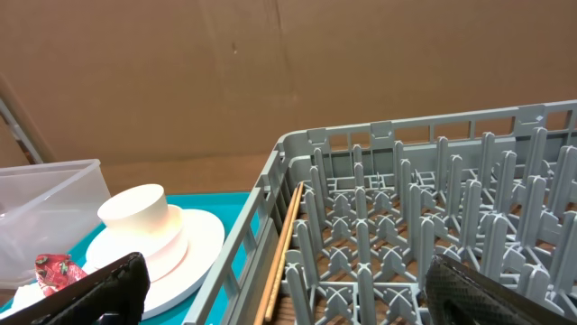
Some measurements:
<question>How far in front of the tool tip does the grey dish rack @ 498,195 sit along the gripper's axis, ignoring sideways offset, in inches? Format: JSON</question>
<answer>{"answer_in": 8.7}</answer>
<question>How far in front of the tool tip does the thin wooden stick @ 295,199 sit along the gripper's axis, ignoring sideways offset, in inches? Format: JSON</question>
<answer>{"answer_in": 11.7}</answer>
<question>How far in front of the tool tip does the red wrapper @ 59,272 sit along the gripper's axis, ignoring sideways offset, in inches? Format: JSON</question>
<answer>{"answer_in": 7.0}</answer>
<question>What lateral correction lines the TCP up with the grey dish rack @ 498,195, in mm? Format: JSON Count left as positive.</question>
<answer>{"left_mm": -246}</answer>
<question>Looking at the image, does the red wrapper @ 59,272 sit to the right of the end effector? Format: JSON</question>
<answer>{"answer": false}</answer>
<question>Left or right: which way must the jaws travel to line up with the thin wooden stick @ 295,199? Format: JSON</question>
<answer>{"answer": "right"}</answer>
